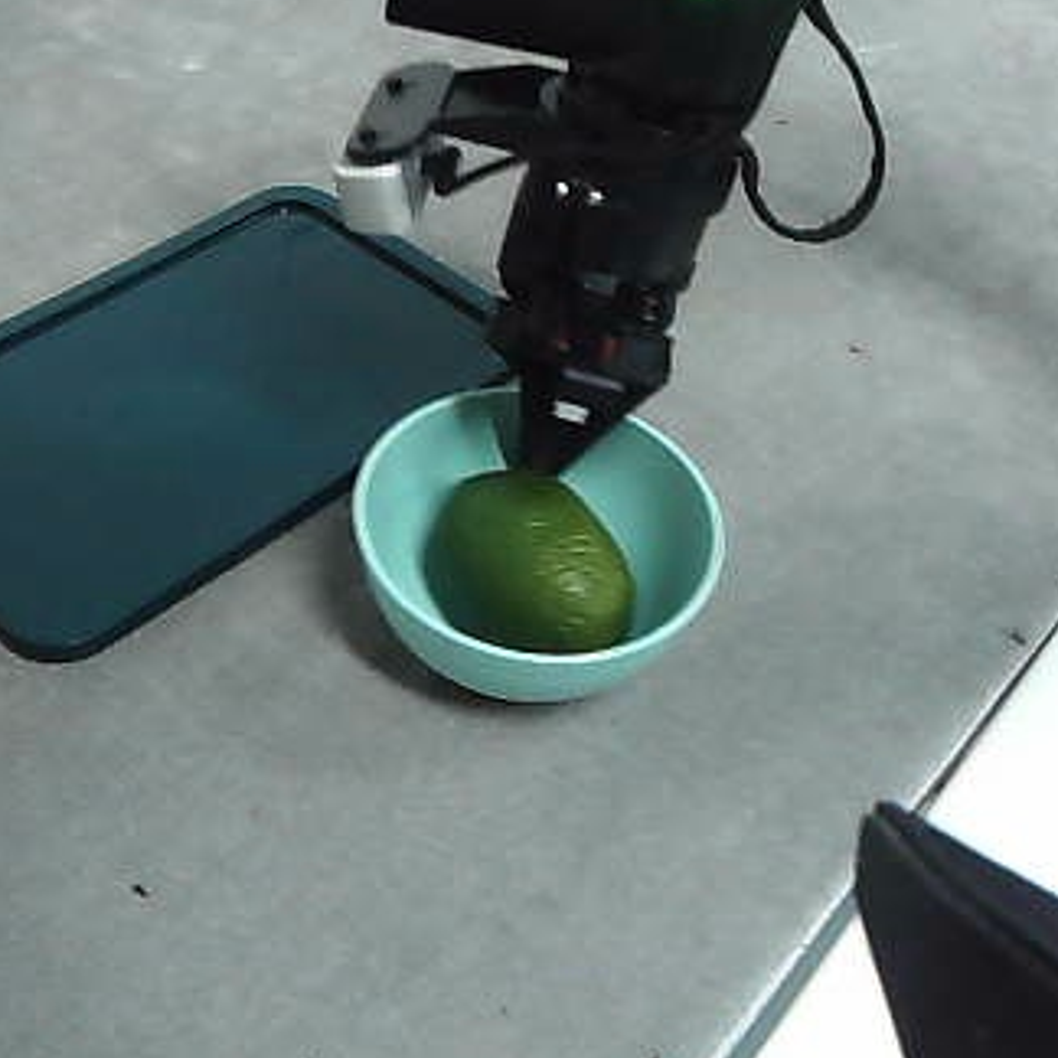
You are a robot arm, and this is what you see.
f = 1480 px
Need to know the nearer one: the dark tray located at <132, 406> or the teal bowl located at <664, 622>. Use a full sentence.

Of the dark tray located at <132, 406> and the teal bowl located at <664, 622>, the one in front from the camera's view is the teal bowl.

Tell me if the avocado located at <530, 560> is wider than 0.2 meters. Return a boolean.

false

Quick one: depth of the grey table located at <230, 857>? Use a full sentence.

The grey table located at <230, 857> sits 0.456 meters from the camera.

